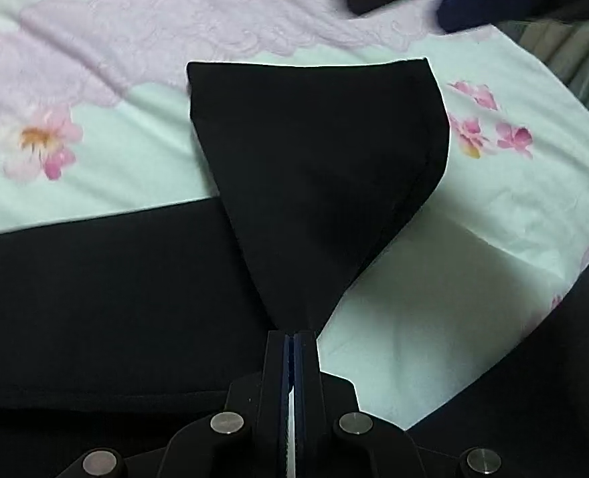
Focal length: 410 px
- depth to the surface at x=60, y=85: 23.0 cm.
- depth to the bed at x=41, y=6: 24.7 cm.
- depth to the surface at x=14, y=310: 15.1 cm.
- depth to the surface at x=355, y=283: 22.4 cm.
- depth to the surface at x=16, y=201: 18.6 cm.
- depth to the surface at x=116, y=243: 18.6 cm.
